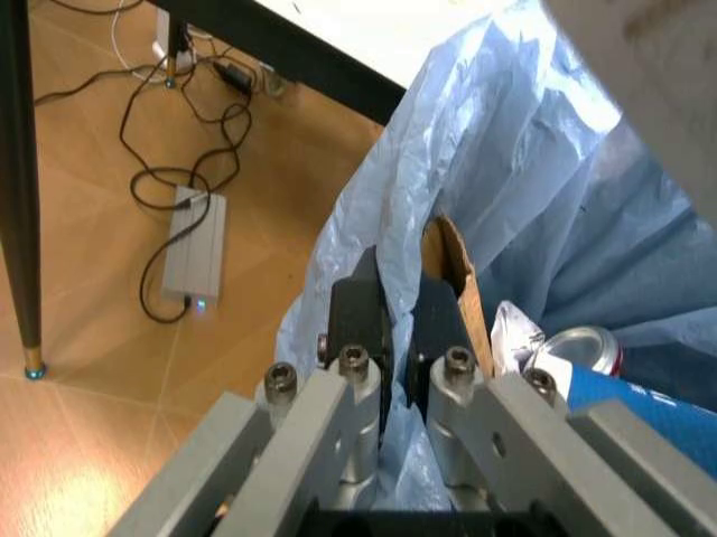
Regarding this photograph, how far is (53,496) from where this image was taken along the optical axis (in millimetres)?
670

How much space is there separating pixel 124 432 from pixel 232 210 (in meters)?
0.52

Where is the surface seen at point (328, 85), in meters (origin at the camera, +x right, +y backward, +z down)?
(-0.024, -0.310, -0.121)

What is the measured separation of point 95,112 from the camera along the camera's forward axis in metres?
1.02

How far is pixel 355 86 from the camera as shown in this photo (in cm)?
30.3

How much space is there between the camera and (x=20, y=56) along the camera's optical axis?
37.5cm

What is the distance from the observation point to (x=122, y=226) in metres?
0.92

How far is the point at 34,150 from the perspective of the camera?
1.465 ft

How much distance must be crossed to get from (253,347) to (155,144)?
55.1 cm

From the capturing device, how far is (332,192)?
1.29 metres

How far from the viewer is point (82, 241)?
0.87 m

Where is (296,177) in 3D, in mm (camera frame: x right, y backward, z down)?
(-207, -1244, -246)

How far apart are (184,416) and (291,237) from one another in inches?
19.44

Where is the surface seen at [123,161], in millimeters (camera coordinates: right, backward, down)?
(-646, -999, -233)

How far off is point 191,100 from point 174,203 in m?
0.33

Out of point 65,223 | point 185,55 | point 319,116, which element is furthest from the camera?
point 319,116

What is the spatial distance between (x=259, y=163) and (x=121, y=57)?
0.49 m

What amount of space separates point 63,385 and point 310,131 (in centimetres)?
95.1

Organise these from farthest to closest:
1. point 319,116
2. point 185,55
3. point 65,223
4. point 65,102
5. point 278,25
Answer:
point 319,116 → point 185,55 → point 65,102 → point 65,223 → point 278,25

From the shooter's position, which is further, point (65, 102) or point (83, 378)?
point (65, 102)

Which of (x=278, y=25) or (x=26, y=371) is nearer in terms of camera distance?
(x=278, y=25)

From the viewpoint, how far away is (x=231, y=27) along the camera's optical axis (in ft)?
0.92
